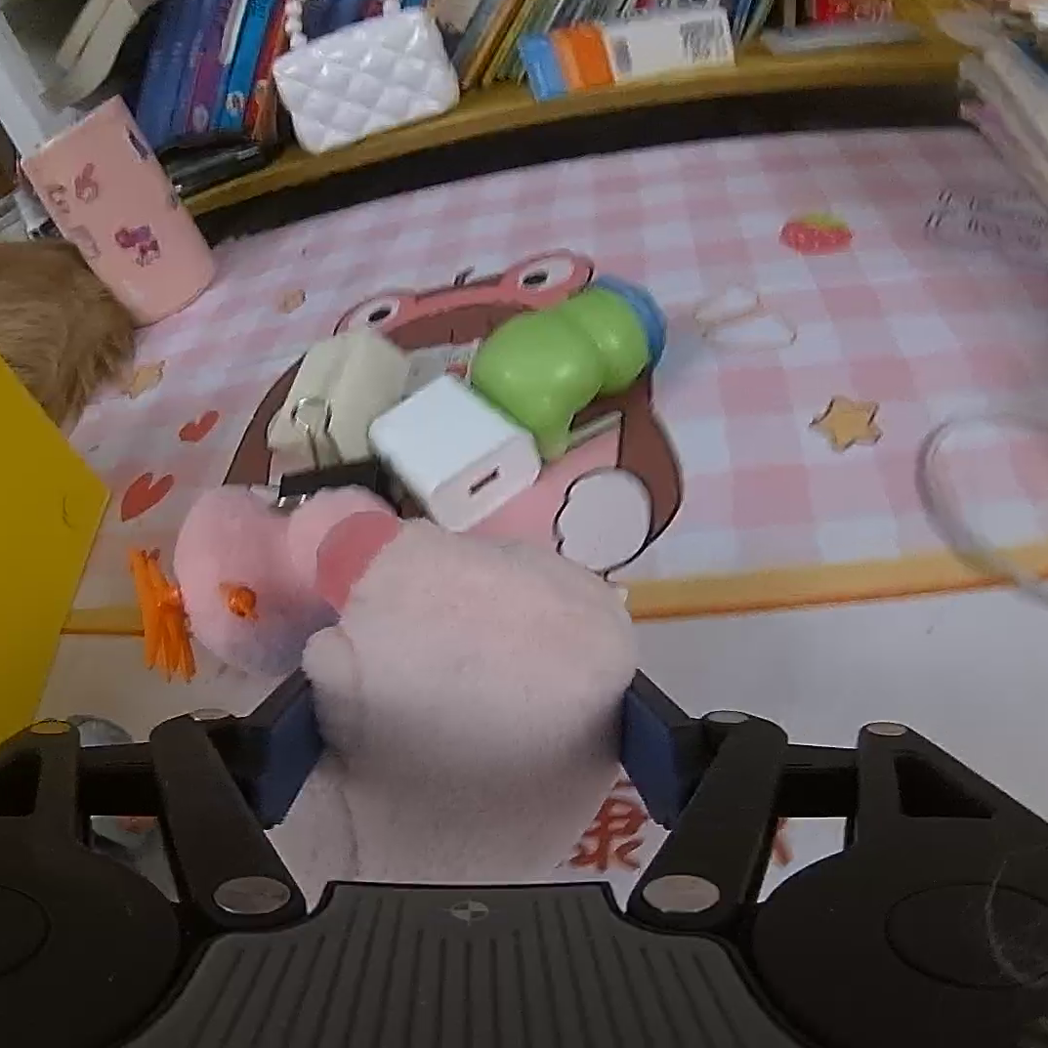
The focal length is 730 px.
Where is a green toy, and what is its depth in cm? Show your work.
Position in the image: (542, 364)
Edges: (532, 311), (613, 394)
Size in pixels = √((613 - 532)² + (394 - 311)²) = 116 px
True size ≈ 4.3 cm
Distance = focal length · true size / size in pixels = 730 · 4.3 / 116 = 27.1 cm
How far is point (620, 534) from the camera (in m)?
0.24
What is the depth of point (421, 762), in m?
0.12
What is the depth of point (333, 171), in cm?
51.5
